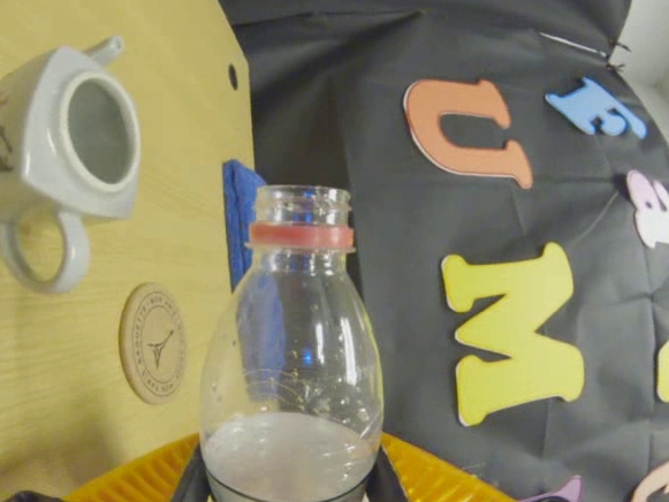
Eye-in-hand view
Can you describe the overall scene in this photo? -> A clear plastic bottle is held by an orange and black gripper at the bottom of the view, near a light wooden surface with a white ceramic pot and a round coaster on it. Behind it is a black sheet with colorful cutout letters and shapes on it, and there is something blue at the edge of the wooden surface.
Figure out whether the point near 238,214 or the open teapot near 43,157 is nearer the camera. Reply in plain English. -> The open teapot.
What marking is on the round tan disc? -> Dark printed lettering around a central design
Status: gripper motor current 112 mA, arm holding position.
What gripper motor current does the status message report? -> 112 mA
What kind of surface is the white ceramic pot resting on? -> It is resting on a light, yellowish wooden surface.
